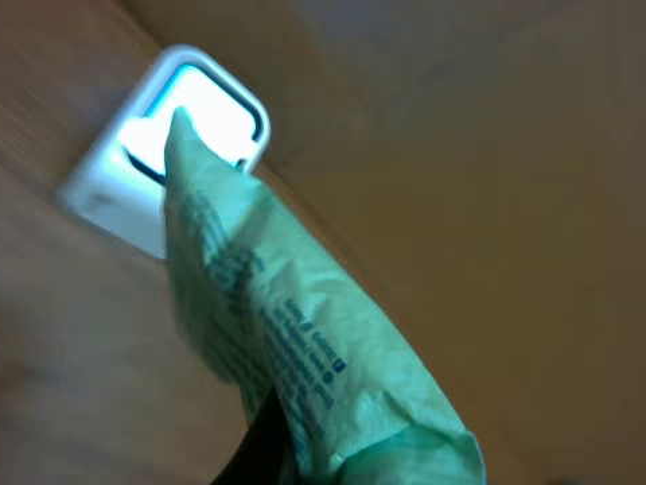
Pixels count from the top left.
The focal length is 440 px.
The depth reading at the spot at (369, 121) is 354 mm.
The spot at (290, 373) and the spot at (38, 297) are 254 mm apart.
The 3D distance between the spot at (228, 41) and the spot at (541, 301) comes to 363 mm.
